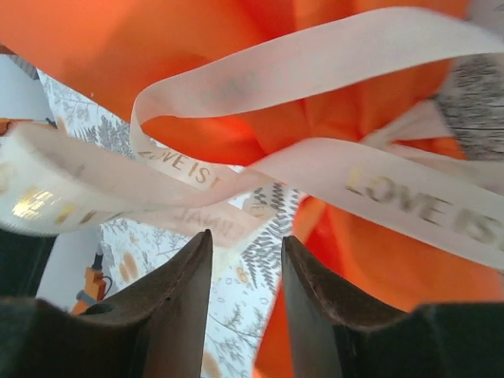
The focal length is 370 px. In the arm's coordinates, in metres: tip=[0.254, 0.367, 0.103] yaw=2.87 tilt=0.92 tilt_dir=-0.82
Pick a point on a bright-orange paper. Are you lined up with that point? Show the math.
Bright-orange paper: pixel (110, 31)
Going straight down, the gripper lands at: (313, 212)
Gap right in the image ≈ -0.066 m
Gap up in the image ≈ 0.077 m
Image right, in the arm's axes = (cos(yaw), sin(yaw)) = (cos(2.87), sin(2.87)) = (-0.963, 0.268)
Image up, in the arm's axes = (-sin(yaw), cos(yaw)) = (-0.268, -0.963)
Move = gap right * image right + gap up * image up = -0.066 * (-0.963, 0.268) + 0.077 * (-0.268, -0.963) = (0.043, -0.092) m
Goal = tip + move = (0.254, 0.367) + (0.043, -0.092) = (0.297, 0.275) m
Distance to move = sqrt(0.043^2 + (-0.092)^2) = 0.102 m
Lined up (within 0.02 m)? 0.102 >= 0.02, so no
